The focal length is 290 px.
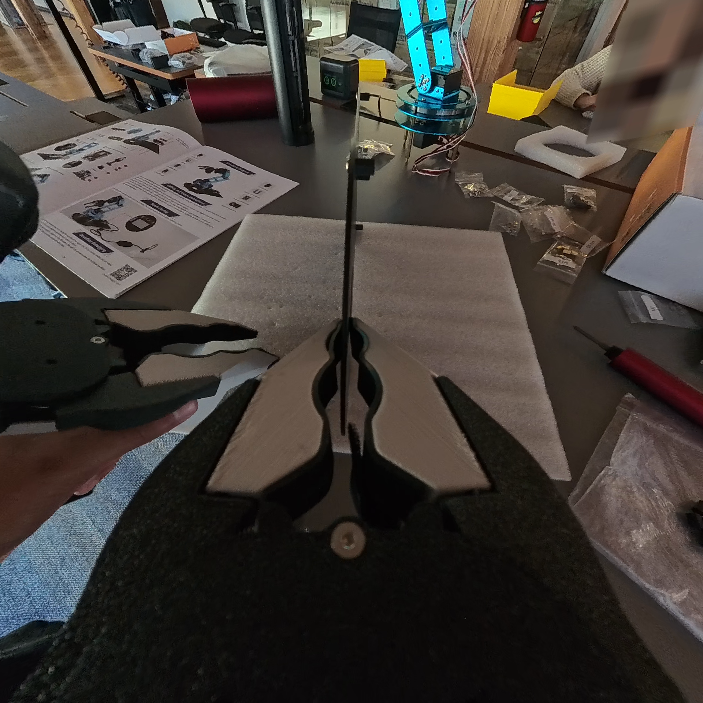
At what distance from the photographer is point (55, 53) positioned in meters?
4.347

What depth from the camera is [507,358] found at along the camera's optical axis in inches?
9.91

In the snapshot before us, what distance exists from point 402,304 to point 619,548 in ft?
0.739

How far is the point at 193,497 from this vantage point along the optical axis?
6.2 cm

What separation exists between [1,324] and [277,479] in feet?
0.550

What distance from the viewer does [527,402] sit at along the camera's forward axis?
0.228 meters

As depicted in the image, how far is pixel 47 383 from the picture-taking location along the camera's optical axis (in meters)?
0.126

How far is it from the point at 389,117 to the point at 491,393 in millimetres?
600

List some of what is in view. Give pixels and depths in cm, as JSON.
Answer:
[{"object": "dark table", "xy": [418, 190], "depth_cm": 41.6}, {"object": "thin black metal plate", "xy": [349, 247], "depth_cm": 11.8}, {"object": "red-handled screwdriver", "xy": [654, 376], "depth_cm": 22.8}, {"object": "white foam sheet", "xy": [437, 304], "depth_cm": 28.7}, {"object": "open instruction booklet", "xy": [152, 205], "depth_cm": 38.8}]

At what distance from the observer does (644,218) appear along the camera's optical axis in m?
0.275

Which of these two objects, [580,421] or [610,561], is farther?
[580,421]

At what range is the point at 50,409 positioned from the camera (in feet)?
0.413

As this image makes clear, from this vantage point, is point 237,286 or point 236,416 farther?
point 237,286

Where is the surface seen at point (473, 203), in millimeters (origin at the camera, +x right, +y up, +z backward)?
(165, 201, -398)

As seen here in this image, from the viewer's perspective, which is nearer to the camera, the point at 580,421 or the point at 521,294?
the point at 580,421

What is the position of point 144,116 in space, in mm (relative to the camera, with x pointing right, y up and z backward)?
(-402, 456, -572)

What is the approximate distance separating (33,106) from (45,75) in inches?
146.73

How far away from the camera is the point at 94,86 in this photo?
3.347 meters
